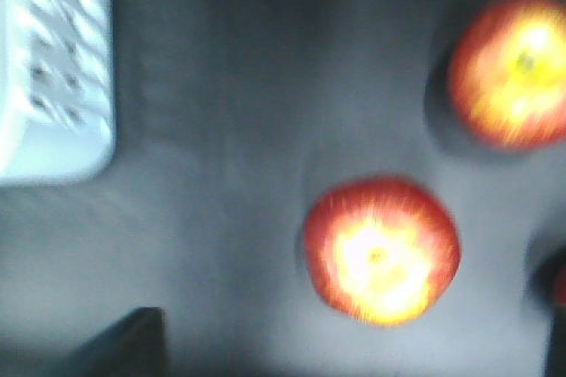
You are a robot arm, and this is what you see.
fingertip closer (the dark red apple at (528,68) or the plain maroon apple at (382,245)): the plain maroon apple
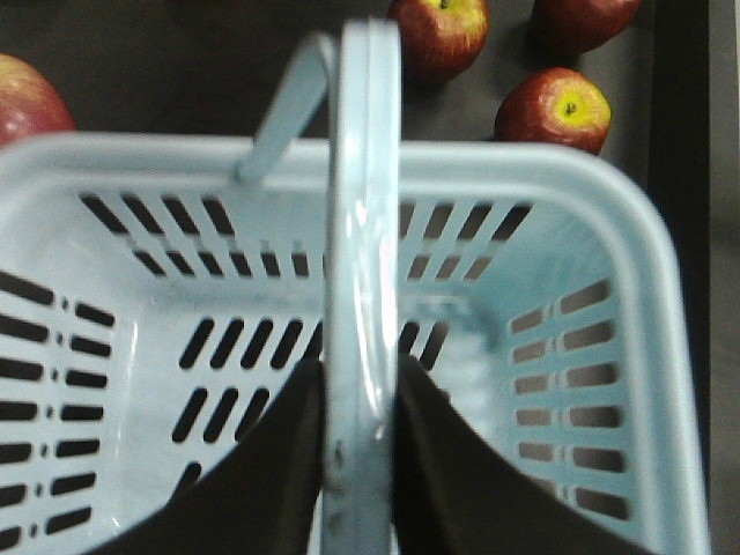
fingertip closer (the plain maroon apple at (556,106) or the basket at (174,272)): the basket
